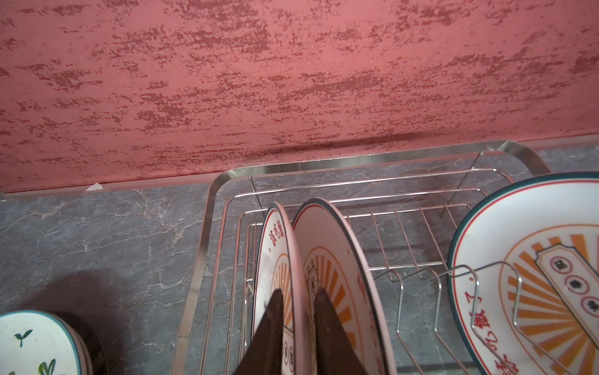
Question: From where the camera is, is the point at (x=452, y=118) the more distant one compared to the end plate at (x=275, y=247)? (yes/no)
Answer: Yes

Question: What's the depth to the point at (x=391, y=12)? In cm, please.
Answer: Estimated at 19.6 centimeters.

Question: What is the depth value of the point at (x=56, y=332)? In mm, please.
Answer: The depth is 210 millimeters.

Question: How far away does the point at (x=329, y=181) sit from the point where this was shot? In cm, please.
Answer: About 32.8 centimeters.

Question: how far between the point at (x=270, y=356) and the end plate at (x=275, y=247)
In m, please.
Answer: It comes to 0.111 meters.

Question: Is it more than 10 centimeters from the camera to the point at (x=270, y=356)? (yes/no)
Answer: No

